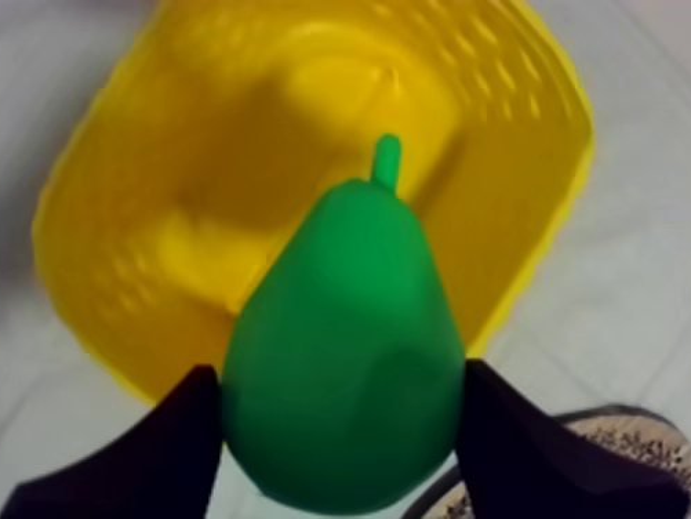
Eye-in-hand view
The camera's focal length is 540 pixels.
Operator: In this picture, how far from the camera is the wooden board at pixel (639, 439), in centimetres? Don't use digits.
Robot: Thirty-five centimetres.
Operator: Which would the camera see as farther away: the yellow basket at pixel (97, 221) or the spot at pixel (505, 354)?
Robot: The spot at pixel (505, 354).
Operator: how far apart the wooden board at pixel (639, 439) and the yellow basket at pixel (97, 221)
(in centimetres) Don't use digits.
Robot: Forty centimetres.
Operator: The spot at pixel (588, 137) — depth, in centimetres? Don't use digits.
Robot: Twenty-one centimetres.
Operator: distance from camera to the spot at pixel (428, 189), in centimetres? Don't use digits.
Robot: Thirty-two centimetres.
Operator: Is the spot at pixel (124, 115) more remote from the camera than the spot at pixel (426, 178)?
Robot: No.
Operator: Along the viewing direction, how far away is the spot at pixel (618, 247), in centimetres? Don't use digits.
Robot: Thirty-five centimetres.
